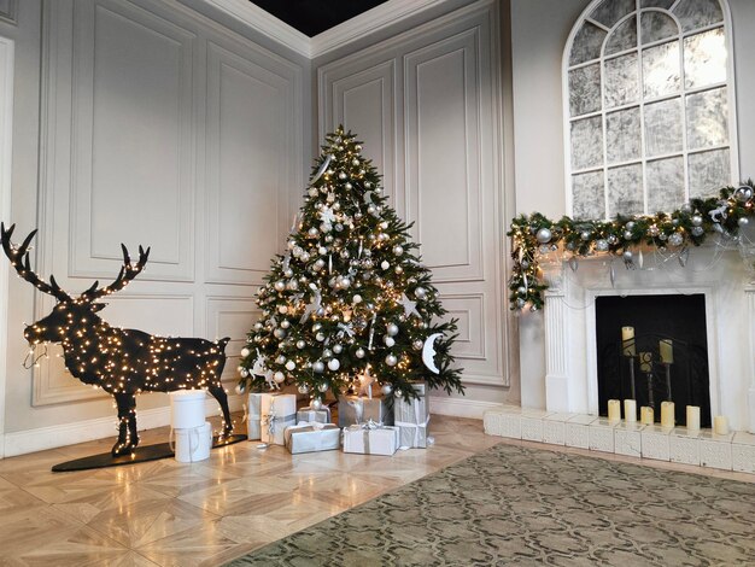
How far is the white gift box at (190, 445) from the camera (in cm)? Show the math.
Endpoints: (193, 425), (193, 462)
True span ≈ 21.6 cm
Span in pixels = 462 − 425 = 37 px
Focal length ≈ 520 px
Depth = focal length × true span / span in pixels = 520 × 21.6 / 37 = 303.6 cm
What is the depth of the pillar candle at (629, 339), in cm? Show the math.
Endpoints: (627, 326), (629, 357)
True span ≈ 20.8 cm
Span in pixels = √((629 − 627)² + (357 − 326)²) = 31 px
Depth = focal length × true span / span in pixels = 520 × 20.8 / 31 = 348.9 cm
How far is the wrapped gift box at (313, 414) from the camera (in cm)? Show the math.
Endpoints: (296, 414), (331, 414)
True span ≈ 23.9 cm
Span in pixels = 331 − 296 = 35 px
Depth = focal length × true span / span in pixels = 520 × 23.9 / 35 = 355.1 cm
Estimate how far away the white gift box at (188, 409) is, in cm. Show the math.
Endpoints: (187, 390), (187, 429)
True span ≈ 23.0 cm
Span in pixels = 429 − 390 = 39 px
Depth = focal length × true span / span in pixels = 520 × 23.0 / 39 = 306.7 cm
